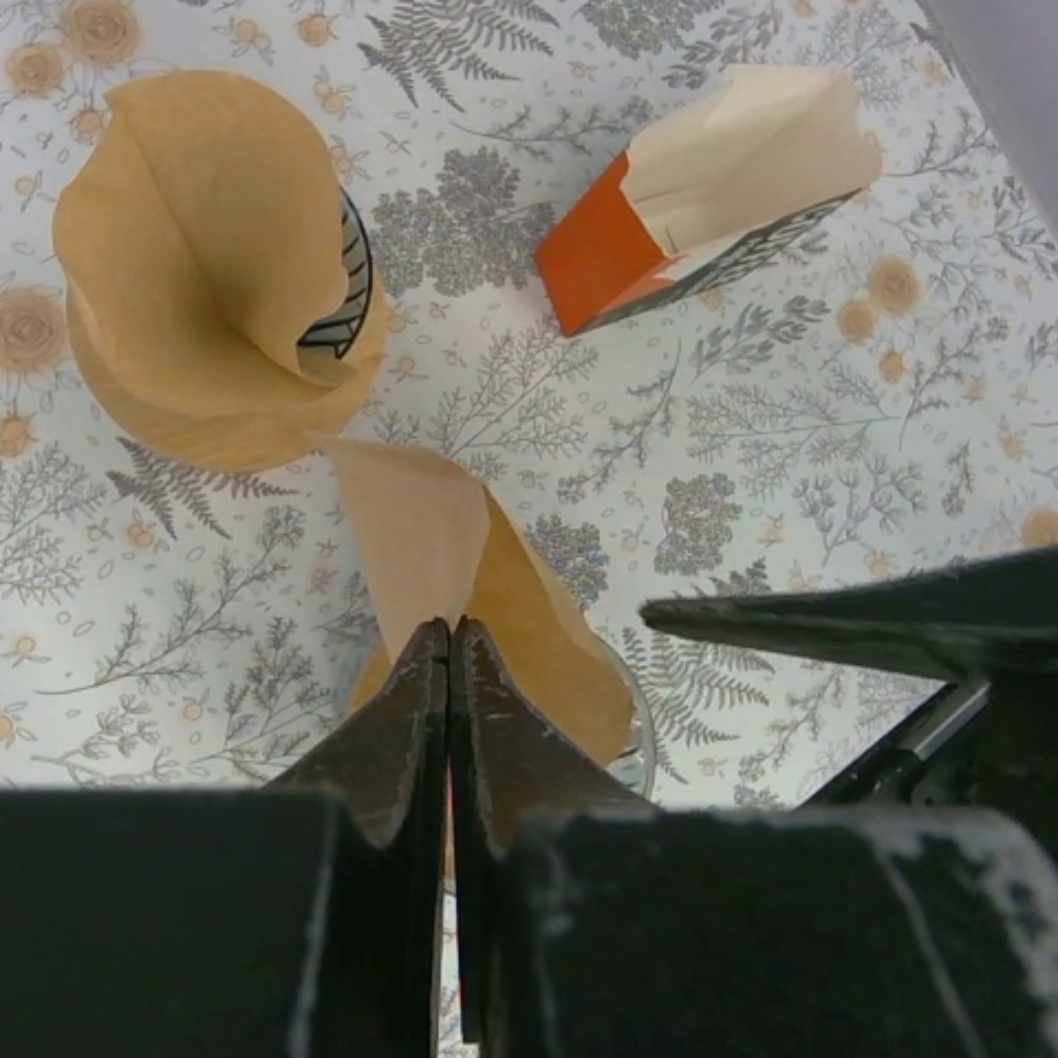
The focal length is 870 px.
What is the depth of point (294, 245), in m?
0.286
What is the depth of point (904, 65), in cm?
59.2
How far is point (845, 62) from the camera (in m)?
0.580
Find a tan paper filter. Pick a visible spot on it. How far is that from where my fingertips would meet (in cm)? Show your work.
Where the fingertips would meet: at (448, 645), depth ≈ 14.9 cm
Tan paper filter: at (195, 232), depth ≈ 31.2 cm
Forward = object depth − fingertip depth = 31.2 − 14.9 = 16.3 cm
Right of the fingertips ≈ -9.4 cm
Down from the fingertips ≈ -12.8 cm
Straight-line distance = √(forward² + right² + down²) = √(16.3² + (-9.4)² + (-12.8)²) = 22.8 cm
